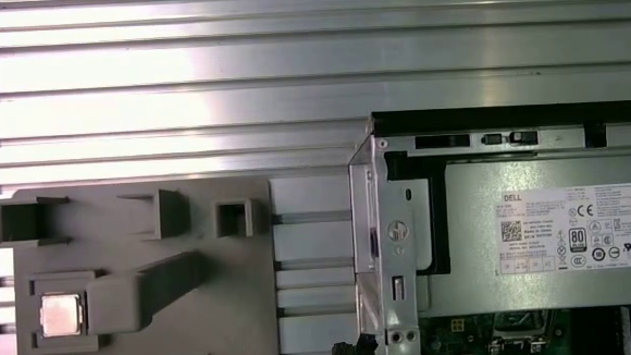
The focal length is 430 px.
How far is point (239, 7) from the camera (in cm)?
38.0
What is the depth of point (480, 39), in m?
0.382
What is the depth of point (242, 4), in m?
0.380
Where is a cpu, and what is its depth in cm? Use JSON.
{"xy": [62, 315], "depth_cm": 34.9}
